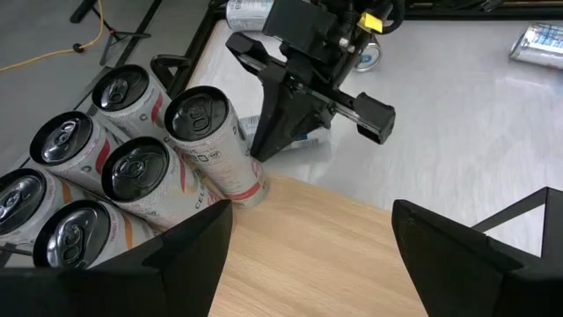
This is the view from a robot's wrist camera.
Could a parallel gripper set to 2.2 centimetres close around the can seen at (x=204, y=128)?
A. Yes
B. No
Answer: B
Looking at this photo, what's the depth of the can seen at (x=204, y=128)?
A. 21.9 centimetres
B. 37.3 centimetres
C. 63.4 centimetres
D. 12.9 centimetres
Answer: A
